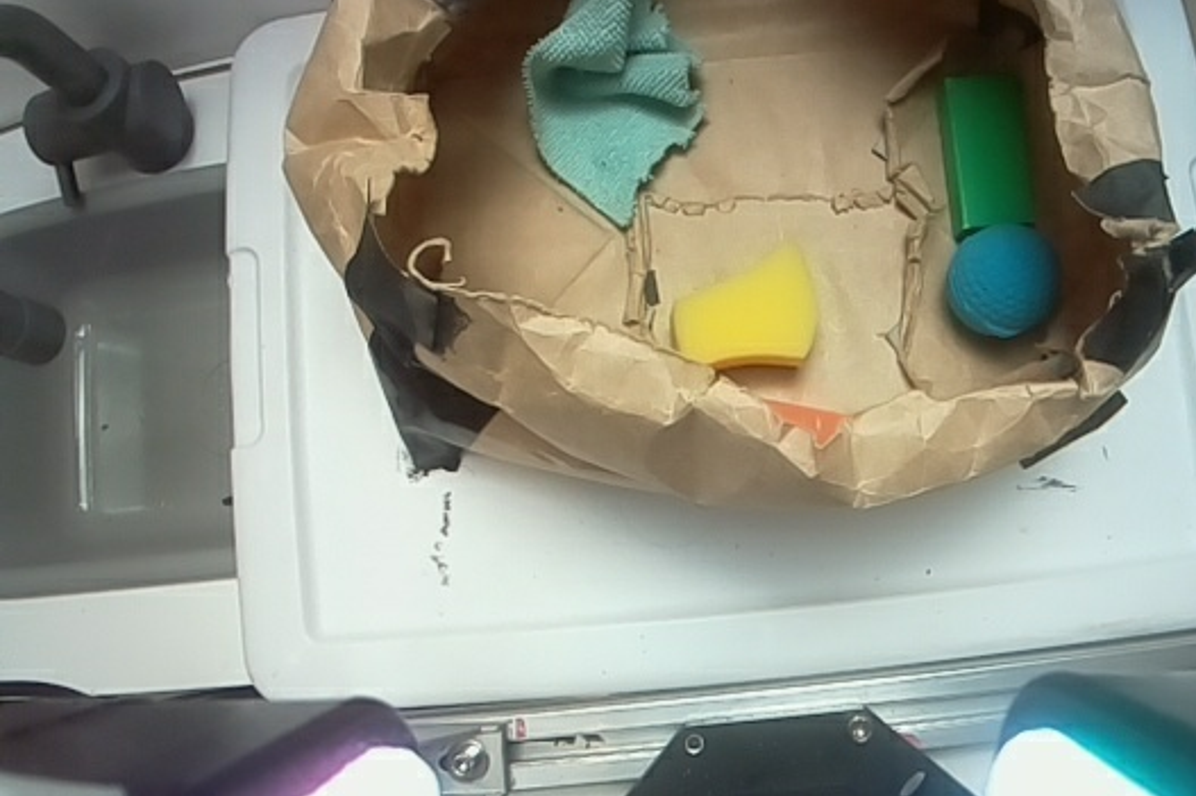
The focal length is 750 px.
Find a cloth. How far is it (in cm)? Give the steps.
Position in the image: (616, 73)
Opposite edges: (561, 24), (697, 127)
Span in the image = √((697 - 561)² + (127 - 24)²) = 171 px
Physical span ≈ 6.4 cm
Distance = focal length · physical span / span in the image = 750 · 6.4 / 171 = 28.1 cm
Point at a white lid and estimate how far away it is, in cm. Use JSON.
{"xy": [750, 572], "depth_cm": 29.9}
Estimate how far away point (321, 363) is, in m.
0.313
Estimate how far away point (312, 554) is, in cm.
30.7
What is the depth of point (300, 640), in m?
0.305
